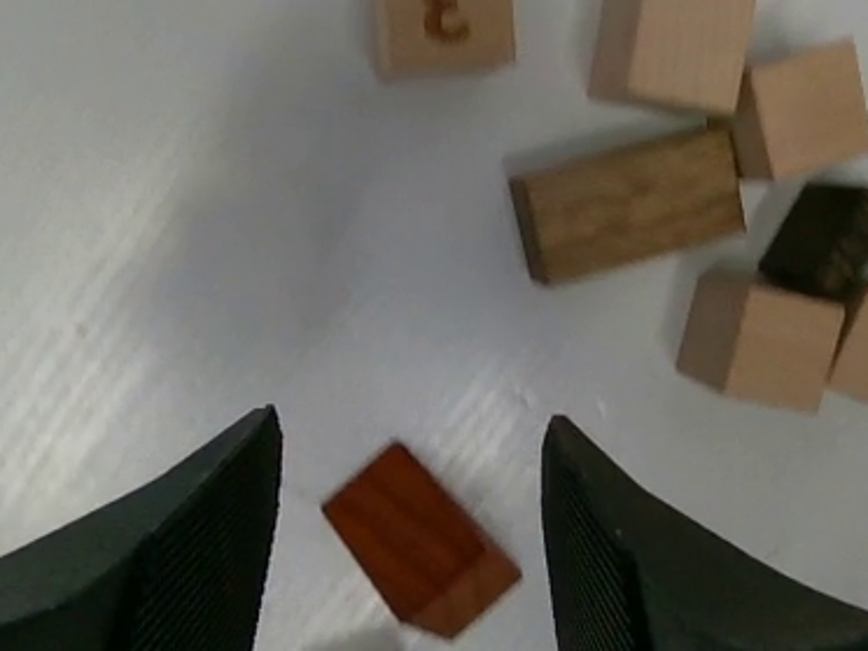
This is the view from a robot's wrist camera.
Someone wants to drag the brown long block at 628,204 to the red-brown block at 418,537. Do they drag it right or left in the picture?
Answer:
Left
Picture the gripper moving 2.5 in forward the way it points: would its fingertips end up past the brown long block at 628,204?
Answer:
No
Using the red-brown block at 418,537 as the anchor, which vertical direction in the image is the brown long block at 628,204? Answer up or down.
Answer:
Up
